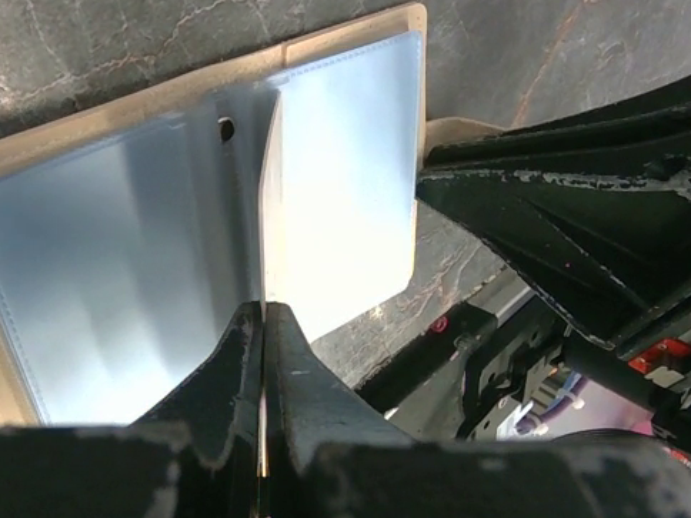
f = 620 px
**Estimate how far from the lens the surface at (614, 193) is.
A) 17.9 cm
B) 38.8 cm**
A)

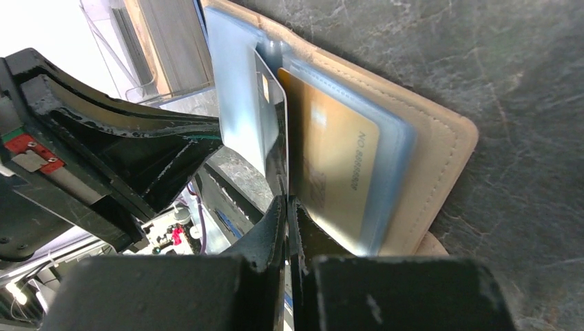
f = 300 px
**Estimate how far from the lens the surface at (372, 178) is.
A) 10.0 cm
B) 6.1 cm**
A)

